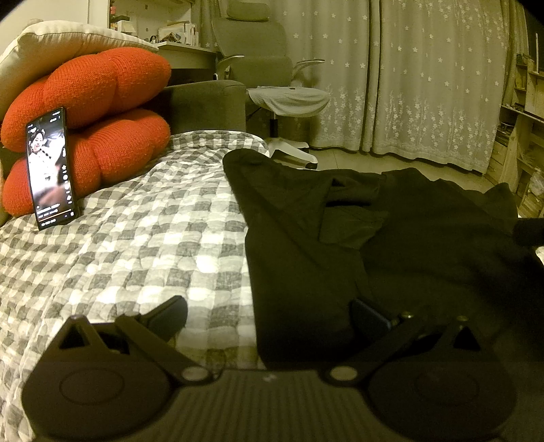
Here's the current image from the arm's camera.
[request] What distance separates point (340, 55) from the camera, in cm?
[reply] About 129.3 centimeters.
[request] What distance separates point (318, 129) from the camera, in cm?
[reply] About 161.6 centimeters from the camera.
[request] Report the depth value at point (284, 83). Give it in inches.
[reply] The camera is 53.7 inches from point (284, 83).
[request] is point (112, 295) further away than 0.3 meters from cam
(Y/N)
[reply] N
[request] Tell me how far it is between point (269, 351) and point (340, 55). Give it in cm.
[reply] Around 179.0 centimeters.
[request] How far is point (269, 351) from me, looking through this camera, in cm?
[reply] I'd say 12.0 centimeters.
